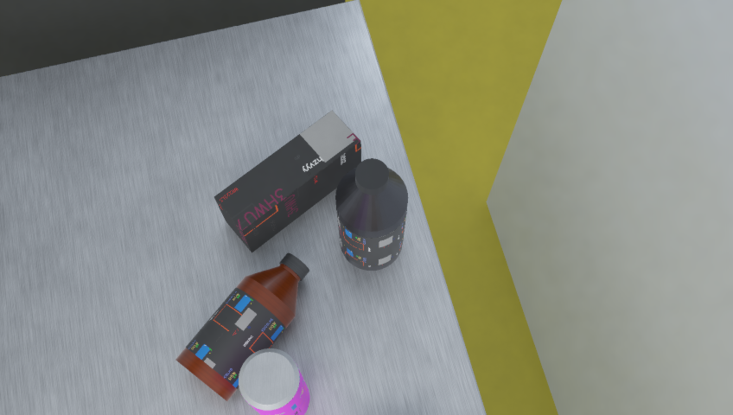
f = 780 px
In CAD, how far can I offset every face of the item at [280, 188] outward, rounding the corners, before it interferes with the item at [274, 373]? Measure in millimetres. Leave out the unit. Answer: 135
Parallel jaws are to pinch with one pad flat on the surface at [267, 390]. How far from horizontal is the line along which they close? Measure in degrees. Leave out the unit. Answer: 90
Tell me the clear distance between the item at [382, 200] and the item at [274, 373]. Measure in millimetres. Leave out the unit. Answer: 132
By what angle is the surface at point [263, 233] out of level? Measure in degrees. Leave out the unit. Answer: 90
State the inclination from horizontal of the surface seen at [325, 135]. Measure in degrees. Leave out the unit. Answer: 0
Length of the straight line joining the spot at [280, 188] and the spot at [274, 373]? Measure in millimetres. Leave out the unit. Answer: 208
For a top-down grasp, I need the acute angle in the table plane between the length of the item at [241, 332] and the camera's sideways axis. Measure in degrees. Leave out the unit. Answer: 53
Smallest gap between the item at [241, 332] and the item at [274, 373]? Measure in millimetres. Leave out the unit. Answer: 12
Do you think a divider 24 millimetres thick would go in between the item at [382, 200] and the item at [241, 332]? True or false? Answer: True
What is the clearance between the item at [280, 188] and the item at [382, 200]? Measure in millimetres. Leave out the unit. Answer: 38
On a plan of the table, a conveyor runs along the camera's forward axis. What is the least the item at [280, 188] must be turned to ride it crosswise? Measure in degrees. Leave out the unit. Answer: 40
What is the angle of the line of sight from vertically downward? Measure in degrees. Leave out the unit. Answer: 21
